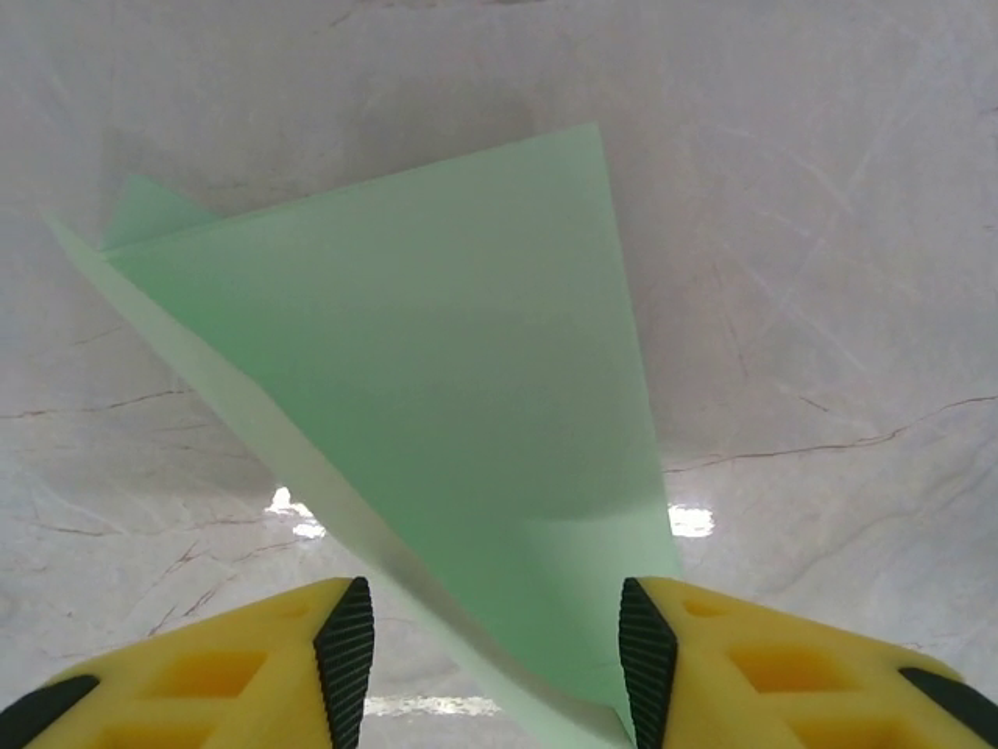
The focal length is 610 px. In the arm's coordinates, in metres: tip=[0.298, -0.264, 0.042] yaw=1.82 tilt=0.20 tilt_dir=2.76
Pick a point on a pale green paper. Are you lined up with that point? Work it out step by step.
Pale green paper: at (421, 323)
Going straight down, the gripper lands at: (478, 526)
Error right in the picture ≈ -0.010 m
Error up in the picture ≈ 0.040 m
Picture right, in the arm's axes = (cos(yaw), sin(yaw)) = (cos(1.82), sin(1.82)) = (-0.247, 0.969)
Picture up, in the arm's axes = (-sin(yaw), cos(yaw)) = (-0.969, -0.247)
Move = error right × picture right + error up × picture up = -0.010 × (-0.247, 0.969) + 0.040 × (-0.969, -0.247) = (-0.036, -0.020) m
New position = tip + move = (0.298, -0.264) + (-0.036, -0.020) = (0.262, -0.284) m
Length of the move = √((-0.036)² + (-0.020)²) = 0.041 m
Lined up (within 0.02 m)? 0.041 ≥ 0.02, so no
